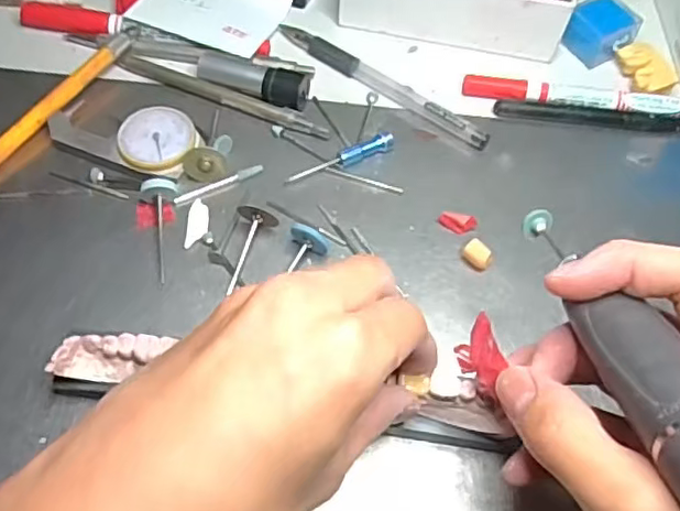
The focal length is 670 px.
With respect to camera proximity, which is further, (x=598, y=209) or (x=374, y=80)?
(x=374, y=80)

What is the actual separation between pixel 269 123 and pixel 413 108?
7.8 cm

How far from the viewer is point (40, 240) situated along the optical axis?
30.2 centimetres

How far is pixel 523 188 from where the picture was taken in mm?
336

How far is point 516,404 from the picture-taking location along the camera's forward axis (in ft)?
0.690

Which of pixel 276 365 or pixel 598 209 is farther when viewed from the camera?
pixel 598 209

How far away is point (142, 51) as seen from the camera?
36.6 centimetres

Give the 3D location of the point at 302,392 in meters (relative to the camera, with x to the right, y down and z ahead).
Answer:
(-0.010, 0.035, 0.169)

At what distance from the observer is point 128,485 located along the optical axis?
159 mm

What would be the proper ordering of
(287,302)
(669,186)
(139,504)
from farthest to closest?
1. (669,186)
2. (287,302)
3. (139,504)

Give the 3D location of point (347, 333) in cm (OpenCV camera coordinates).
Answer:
(0.2, 2.0, 17.5)

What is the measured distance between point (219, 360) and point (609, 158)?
0.254 meters

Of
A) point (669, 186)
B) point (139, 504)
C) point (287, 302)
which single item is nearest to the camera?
point (139, 504)

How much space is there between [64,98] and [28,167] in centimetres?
4.2

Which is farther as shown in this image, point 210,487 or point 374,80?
point 374,80

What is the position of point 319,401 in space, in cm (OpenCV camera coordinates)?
(-0.5, 3.7, 17.0)

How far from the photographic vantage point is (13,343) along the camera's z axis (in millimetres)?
278

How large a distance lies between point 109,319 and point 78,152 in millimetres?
95

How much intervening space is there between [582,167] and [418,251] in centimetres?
10.0

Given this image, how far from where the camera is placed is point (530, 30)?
0.370m

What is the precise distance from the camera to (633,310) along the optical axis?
0.662 feet

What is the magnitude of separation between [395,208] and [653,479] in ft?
0.591

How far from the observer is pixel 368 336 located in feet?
0.587
